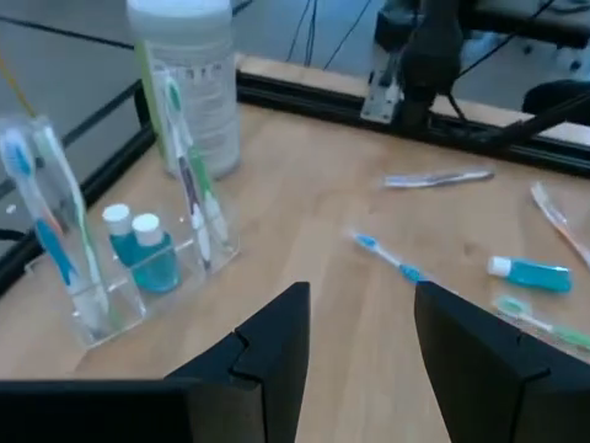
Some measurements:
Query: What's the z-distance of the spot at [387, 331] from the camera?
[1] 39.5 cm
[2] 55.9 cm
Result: [1]
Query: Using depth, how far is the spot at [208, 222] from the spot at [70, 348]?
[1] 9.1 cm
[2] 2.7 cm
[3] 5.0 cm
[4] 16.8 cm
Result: [4]
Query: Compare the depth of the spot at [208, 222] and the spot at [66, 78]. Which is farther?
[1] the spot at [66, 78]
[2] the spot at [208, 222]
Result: [1]
